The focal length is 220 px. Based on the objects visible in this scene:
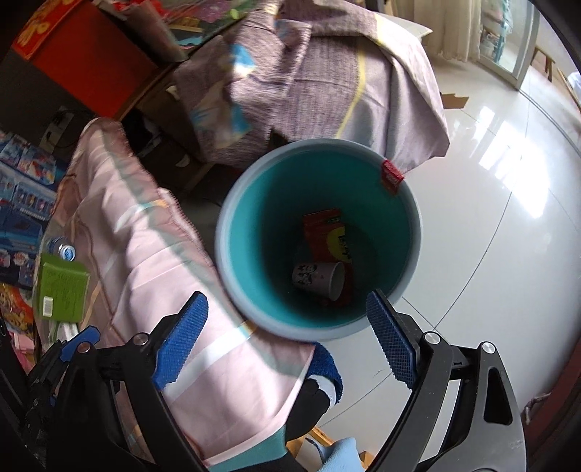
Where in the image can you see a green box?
[62, 291]

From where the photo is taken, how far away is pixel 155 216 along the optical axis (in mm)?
242

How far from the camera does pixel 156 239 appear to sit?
220 mm

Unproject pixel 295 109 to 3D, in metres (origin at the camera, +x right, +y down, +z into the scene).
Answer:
(0.010, -0.158, 0.252)

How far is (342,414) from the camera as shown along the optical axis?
498 millimetres

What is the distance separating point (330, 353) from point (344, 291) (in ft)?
0.924

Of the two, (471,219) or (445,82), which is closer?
(471,219)

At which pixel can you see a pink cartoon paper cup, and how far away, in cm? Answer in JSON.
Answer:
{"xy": [320, 280], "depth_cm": 38.5}

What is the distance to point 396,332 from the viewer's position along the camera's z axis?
0.075 meters

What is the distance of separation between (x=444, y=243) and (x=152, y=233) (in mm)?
711

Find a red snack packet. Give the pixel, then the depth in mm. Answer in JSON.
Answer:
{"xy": [327, 232], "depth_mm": 439}

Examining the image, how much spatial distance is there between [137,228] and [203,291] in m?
0.107

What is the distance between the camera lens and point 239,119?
24.8cm

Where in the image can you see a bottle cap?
[62, 249]

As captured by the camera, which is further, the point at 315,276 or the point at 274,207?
the point at 315,276

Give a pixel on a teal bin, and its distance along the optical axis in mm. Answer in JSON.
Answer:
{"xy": [254, 203], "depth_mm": 312}

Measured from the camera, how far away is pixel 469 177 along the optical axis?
57.2 cm

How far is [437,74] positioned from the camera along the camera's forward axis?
2.332 feet

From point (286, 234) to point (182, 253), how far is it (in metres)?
0.229

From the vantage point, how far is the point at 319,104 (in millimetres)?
252

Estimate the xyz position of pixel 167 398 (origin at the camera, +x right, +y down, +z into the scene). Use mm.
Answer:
(-120, 165, 154)
